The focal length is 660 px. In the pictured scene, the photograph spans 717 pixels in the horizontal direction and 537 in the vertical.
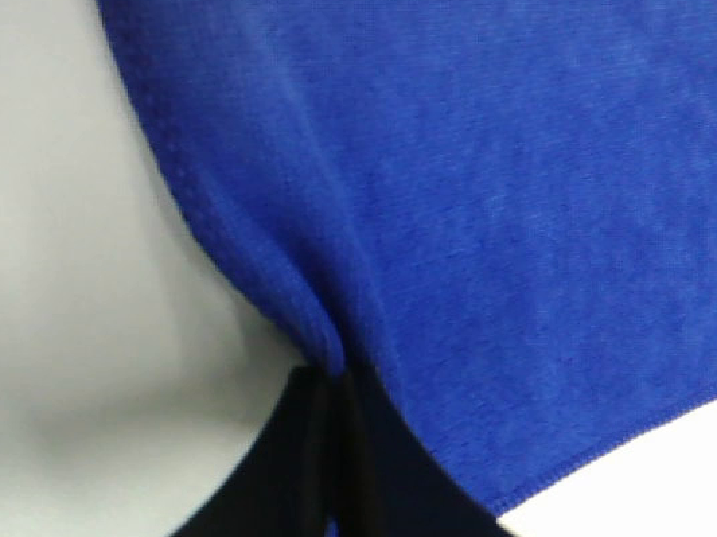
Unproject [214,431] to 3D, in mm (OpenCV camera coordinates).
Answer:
(-26, 30, 121)

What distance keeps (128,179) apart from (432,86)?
0.06 m

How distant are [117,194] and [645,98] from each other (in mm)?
123

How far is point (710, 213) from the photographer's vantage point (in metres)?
0.18

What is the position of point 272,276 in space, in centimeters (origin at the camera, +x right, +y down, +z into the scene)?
(-1.5, 0.1, 11.4)

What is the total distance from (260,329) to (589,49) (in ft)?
0.31

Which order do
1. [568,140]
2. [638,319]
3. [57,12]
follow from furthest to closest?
[638,319] > [568,140] > [57,12]

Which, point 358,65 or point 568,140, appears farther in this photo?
point 568,140

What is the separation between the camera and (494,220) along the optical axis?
143 millimetres

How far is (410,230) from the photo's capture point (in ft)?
0.43

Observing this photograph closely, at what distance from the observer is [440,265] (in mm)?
138

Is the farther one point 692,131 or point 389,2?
point 692,131

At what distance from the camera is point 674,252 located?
17.6 centimetres

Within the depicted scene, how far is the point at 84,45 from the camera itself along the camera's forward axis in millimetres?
98

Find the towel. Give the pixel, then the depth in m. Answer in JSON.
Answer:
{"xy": [479, 175], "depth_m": 0.139}

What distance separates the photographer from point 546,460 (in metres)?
0.17

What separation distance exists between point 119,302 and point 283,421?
3.5 centimetres

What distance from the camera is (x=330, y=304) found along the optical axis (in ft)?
0.40
